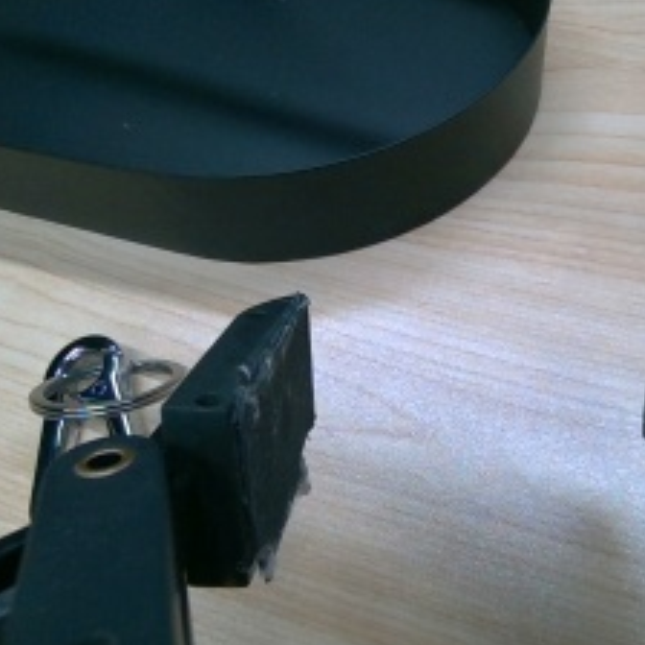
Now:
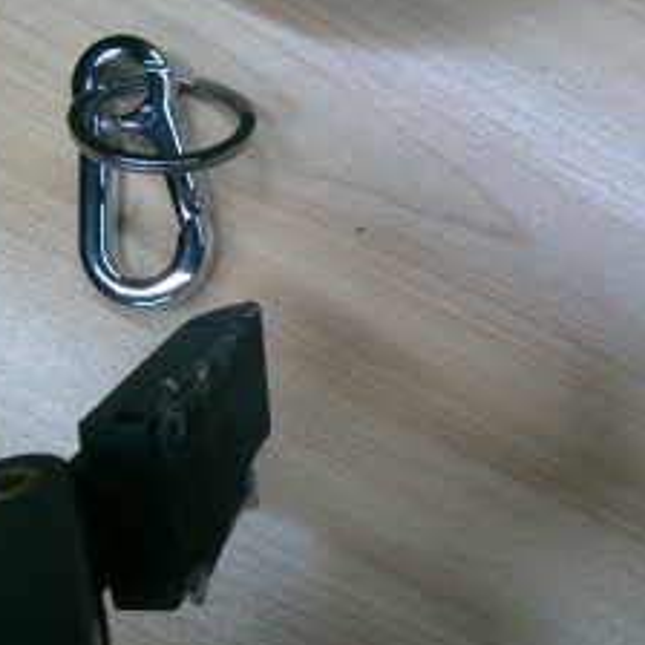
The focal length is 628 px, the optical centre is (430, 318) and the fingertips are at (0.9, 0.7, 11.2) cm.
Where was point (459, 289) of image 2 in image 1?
[377, 493]
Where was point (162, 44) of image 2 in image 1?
[121, 341]
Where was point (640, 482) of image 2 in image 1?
out of view
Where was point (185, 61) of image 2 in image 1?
[138, 350]
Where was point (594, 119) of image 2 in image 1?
[473, 331]
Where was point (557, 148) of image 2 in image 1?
[445, 358]
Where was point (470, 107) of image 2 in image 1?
[368, 342]
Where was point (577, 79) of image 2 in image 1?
[453, 305]
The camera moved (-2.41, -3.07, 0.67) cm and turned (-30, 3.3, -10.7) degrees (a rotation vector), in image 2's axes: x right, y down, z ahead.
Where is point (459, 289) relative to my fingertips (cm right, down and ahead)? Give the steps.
Match in image 1: (377, 493)
Lens distortion: small
Without the rotation = (377, 493) rotated by (30, -3.3, 10.7) degrees = (339, 142)
Shift in y = 142 - 289 = -147 px
Pixels from centre = 142 - 318 = -176 px
Depth = (focal length * move down - pixels from centre * move ahead) / shift = (628 * (-3.07) - (-176) * 0.67) / (-147) = (-1927.96 - (-117.92)) / (-147) = -1810.04 / (-147) = 12.3 cm
Right of the camera = (x - centre x) * depth / focal length = (459 - 430) * 12.3 / 628 = 0.6 cm
Down from the camera = (y - centre y) * depth / focal length = (289 - 318) * 12.3 / 628 = -0.6 cm
From the fingertips = (right, down, depth) - fingertips = (0.6, -0.6, 12.3) - (0.9, 0.7, 11.2) = (-0.3, -1.3, 1.1) cm
Would the fingertips close on that exact spot? maybe
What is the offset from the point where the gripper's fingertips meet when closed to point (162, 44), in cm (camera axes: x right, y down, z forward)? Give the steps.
Match in image 1: (121, 341)
Lens distortion: small
Without the rotation = (121, 341) rotated by (30, -3.3, 10.7) degrees = (55, -98)
Shift in y = -98 - 44 = -142 px
Pixels from centre = -98 - 318 = -416 px
Depth = (focal length * move down - pixels from centre * move ahead) / shift = (628 * (-3.07) - (-416) * 0.67) / (-142) = (-1927.96 - (-278.72)) / (-142) = -1649.24 / (-142) = 11.6 cm
Right of the camera = (x - centre x) * depth / focal length = (162 - 430) * 11.6 / 628 = -5.0 cm
Down from the camera = (y - centre y) * depth / focal length = (44 - 318) * 11.6 / 628 = -5.1 cm
From the fingertips = (right, down, depth) - fingertips = (-5.0, -5.1, 11.6) - (0.9, 0.7, 11.2) = (-5.9, -5.8, 0.4) cm
Would the fingertips close on that exact spot? no
